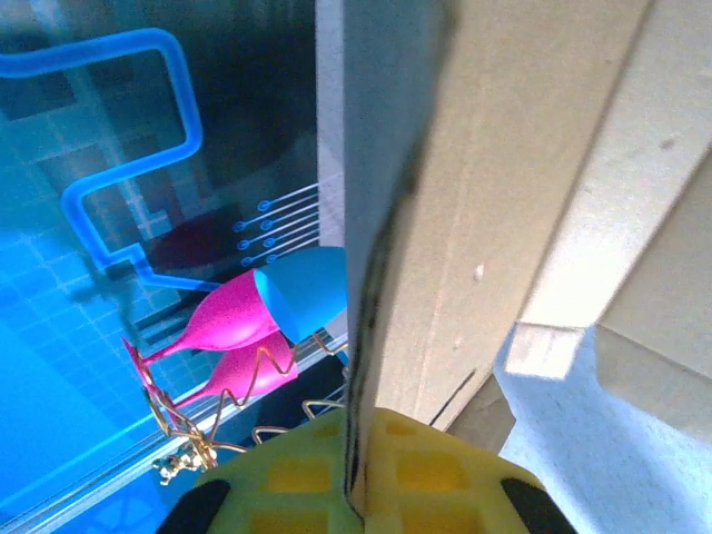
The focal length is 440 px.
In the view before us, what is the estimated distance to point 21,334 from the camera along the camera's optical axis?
19.11 inches

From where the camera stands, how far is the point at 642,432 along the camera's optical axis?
0.343m

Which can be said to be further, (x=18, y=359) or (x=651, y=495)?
(x=18, y=359)

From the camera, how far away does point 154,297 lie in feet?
1.873

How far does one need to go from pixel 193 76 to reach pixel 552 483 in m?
0.565

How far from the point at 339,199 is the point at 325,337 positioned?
423 millimetres

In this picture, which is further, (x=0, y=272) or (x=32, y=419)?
(x=32, y=419)

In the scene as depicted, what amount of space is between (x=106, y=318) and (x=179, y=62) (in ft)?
1.084

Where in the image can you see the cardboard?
(501, 167)

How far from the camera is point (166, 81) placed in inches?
15.65

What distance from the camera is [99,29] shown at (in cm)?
34.1

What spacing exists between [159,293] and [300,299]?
0.266m

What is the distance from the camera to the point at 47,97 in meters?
0.350

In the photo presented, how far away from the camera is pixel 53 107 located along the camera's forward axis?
358mm

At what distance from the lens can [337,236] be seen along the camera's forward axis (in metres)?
0.643

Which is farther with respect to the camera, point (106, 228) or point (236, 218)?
point (236, 218)

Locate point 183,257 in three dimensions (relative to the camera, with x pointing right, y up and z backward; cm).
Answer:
(-22.3, 1.8, -55.6)

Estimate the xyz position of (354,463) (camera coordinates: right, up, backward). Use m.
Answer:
(-0.001, -0.029, -0.066)
